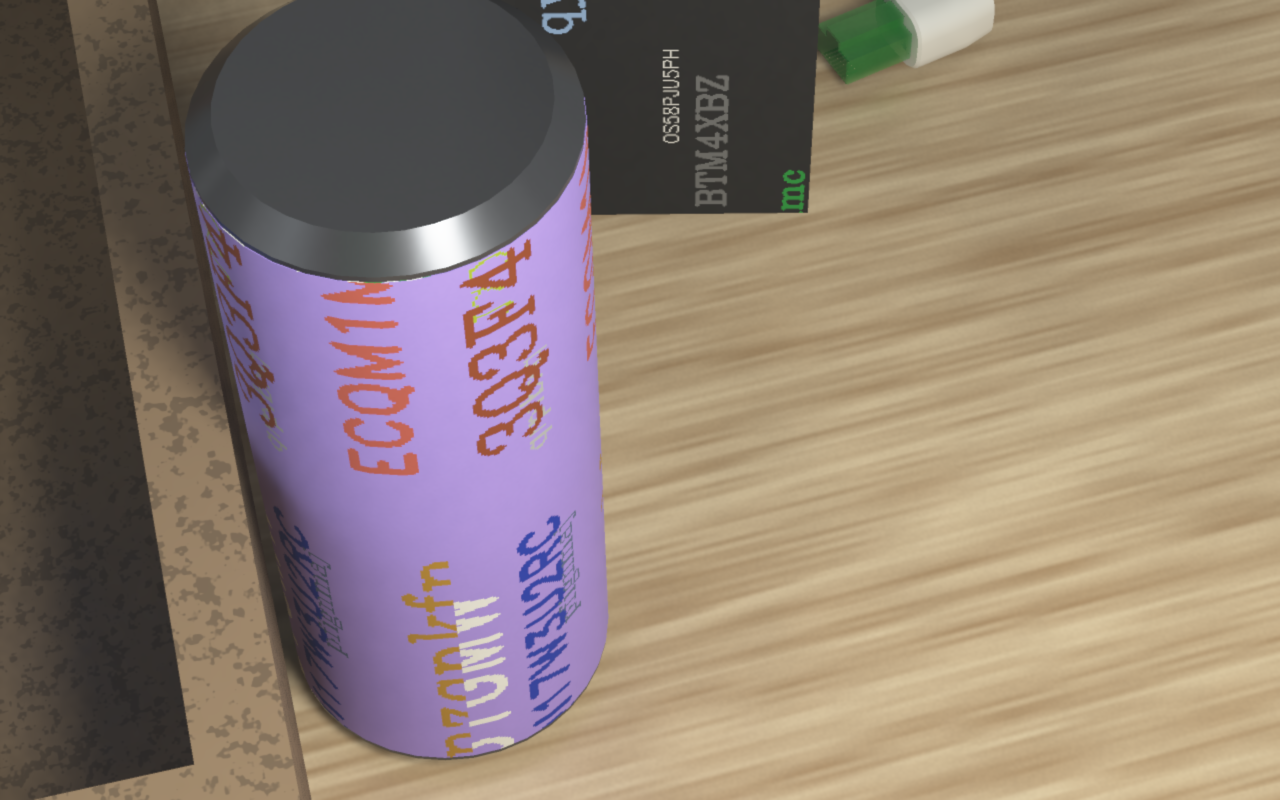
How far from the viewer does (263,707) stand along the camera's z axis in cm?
36.6

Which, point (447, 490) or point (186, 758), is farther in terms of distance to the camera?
point (186, 758)

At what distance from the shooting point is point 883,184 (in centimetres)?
51.8

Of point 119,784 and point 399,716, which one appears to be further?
point 399,716

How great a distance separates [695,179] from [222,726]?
178 mm

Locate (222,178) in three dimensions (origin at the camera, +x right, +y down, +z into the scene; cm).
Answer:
(-5.4, -2.8, 34.5)

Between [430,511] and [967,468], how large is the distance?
13.1 centimetres

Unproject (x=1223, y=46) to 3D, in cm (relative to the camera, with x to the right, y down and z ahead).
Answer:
(11.7, -7.1, 53.9)

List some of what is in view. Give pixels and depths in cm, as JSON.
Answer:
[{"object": "plug", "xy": [901, 34], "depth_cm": 52.7}]

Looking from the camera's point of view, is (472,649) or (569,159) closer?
(569,159)

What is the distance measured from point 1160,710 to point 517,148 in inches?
6.61

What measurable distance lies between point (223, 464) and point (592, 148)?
0.133m

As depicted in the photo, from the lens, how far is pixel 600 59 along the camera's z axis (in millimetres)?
479

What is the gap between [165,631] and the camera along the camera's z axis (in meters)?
0.457

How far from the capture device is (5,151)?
52.2cm

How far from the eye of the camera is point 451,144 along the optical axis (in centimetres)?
34.7

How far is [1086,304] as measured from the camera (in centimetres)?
50.0

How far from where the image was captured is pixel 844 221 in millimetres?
513
